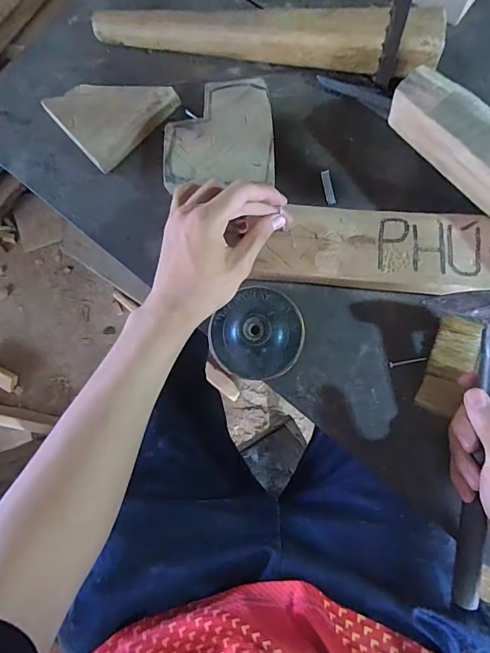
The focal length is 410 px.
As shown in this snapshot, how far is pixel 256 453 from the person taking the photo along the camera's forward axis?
0.684 meters

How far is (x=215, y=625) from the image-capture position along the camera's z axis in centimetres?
35.2

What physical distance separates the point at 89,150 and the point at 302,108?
0.743 feet

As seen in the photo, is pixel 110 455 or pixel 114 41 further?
pixel 114 41

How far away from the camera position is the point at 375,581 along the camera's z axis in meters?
0.381

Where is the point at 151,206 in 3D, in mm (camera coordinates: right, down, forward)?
(-100, -127, 433)

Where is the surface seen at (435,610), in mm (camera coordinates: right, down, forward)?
(175, 262, 375)

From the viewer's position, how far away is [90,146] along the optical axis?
420 millimetres

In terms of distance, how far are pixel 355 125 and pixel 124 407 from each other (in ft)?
1.175

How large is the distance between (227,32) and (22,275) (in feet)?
3.272

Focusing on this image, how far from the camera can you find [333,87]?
1.402 feet

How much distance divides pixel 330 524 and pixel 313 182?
0.354 meters

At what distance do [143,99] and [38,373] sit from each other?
0.923 metres

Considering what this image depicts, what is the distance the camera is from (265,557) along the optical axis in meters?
0.394

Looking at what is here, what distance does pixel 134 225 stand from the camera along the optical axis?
17.08 inches

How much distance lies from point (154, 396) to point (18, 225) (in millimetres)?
1075

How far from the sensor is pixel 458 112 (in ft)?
1.138

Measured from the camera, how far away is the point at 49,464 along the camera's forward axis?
0.300 metres

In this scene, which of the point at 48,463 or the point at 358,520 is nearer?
the point at 48,463

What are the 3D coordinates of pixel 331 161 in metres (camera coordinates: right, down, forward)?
(0.090, -0.171, 0.422)

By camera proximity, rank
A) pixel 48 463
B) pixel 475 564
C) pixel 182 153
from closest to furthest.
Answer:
pixel 48 463 < pixel 475 564 < pixel 182 153

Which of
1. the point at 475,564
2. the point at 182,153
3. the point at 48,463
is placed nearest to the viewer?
the point at 48,463

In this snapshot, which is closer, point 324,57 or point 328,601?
point 328,601
